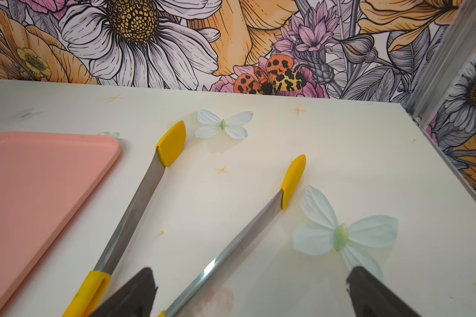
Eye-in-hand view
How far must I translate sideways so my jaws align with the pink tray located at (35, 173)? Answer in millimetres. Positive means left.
+279
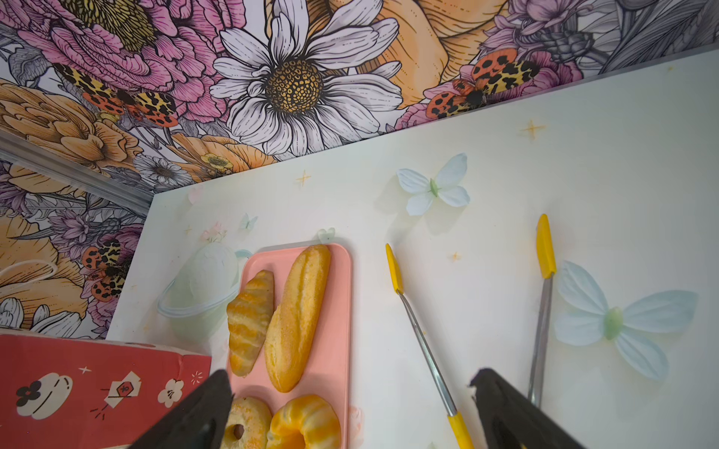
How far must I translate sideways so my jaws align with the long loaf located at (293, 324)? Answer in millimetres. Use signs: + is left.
+85
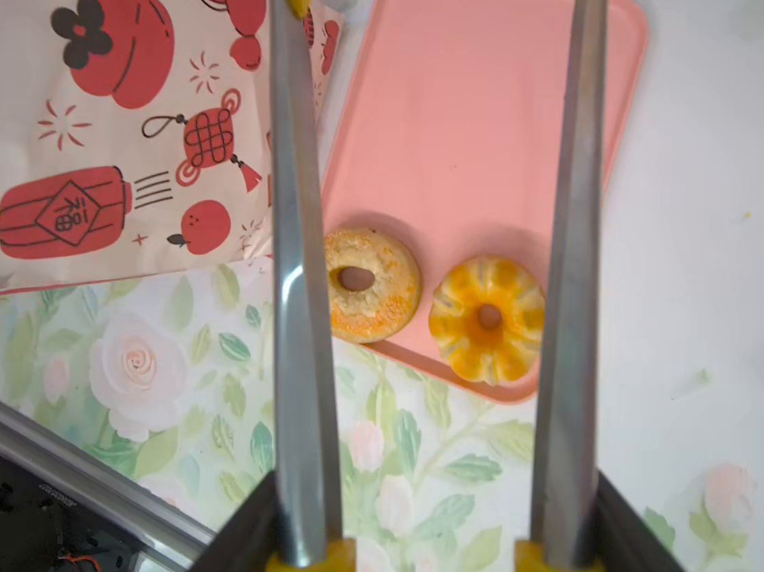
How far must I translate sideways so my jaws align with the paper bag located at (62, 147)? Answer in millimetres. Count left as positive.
+170
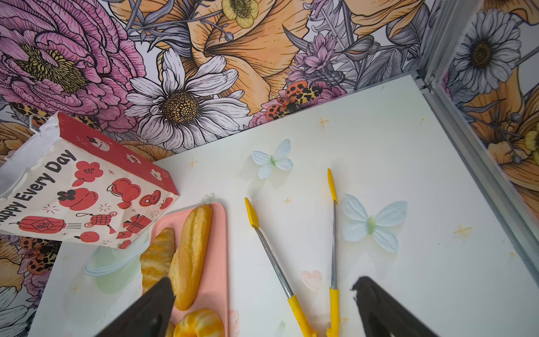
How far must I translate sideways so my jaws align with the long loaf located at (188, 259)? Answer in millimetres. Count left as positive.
+159
